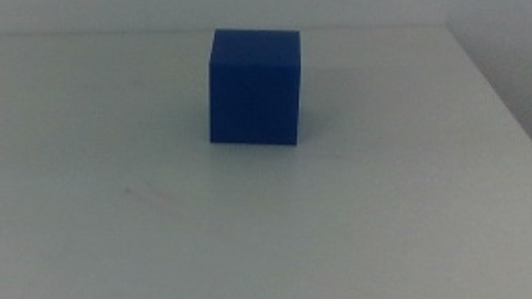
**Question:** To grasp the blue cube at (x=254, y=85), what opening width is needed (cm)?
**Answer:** 5.0 centimetres

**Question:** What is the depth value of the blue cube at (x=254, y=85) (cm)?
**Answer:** 46.9 centimetres

